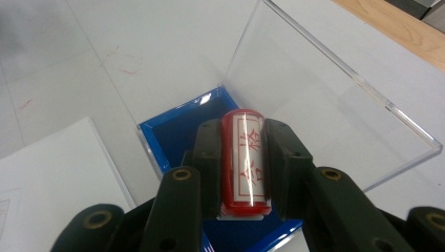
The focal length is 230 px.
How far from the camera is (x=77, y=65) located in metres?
0.25

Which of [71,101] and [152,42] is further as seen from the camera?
[152,42]

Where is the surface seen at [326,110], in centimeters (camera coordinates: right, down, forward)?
(9.8, -1.5, 21.3)

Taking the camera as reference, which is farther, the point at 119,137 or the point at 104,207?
the point at 119,137

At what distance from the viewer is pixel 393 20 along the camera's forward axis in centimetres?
31.9

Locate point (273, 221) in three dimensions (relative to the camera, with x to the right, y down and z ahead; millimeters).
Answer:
(35, 66, 157)

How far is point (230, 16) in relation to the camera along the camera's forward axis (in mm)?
291

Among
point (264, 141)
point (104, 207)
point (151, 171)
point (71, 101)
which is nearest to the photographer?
point (104, 207)

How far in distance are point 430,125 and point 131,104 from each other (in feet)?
0.94

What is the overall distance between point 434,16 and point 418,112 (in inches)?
60.62

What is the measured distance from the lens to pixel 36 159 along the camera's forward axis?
0.19 m

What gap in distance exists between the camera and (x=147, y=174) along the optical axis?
0.19 m

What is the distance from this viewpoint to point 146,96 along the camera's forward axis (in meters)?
0.23

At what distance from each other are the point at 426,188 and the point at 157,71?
10.51 inches

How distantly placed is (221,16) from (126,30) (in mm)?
119

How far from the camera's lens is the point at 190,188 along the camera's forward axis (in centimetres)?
6.4

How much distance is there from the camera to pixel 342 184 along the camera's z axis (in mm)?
65

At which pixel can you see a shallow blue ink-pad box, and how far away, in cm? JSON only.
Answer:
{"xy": [173, 128], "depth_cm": 19.3}
